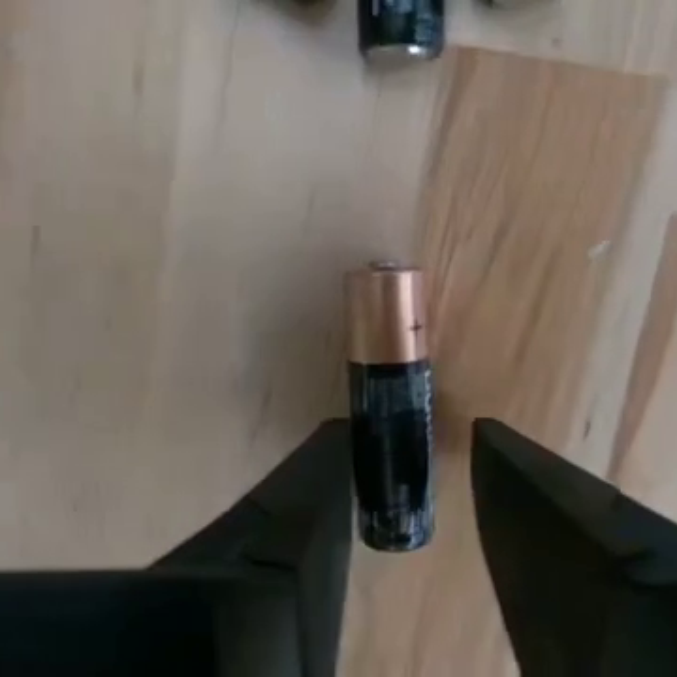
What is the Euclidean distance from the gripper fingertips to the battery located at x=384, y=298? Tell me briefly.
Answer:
The battery located at x=384, y=298 lies roughly 28 mm from the fingertips.
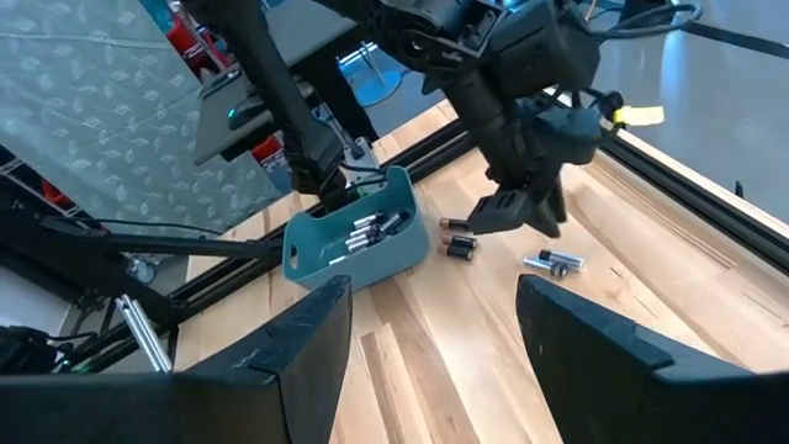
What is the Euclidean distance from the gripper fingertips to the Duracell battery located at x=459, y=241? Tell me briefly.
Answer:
The Duracell battery located at x=459, y=241 lies roughly 432 mm from the fingertips.
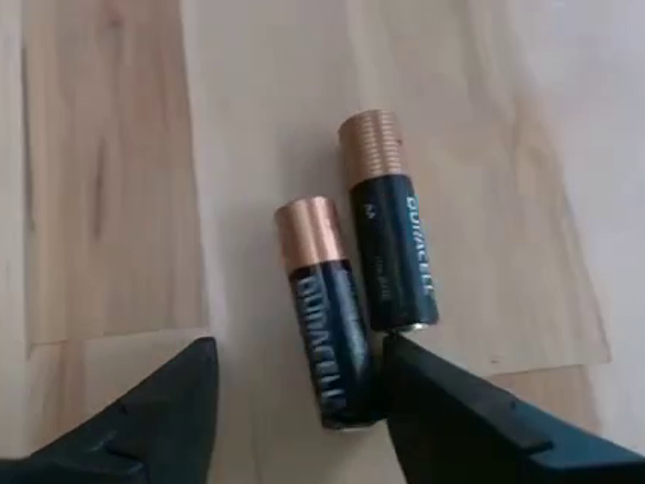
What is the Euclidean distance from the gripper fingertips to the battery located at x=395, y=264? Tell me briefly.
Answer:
The battery located at x=395, y=264 lies roughly 29 mm from the fingertips.
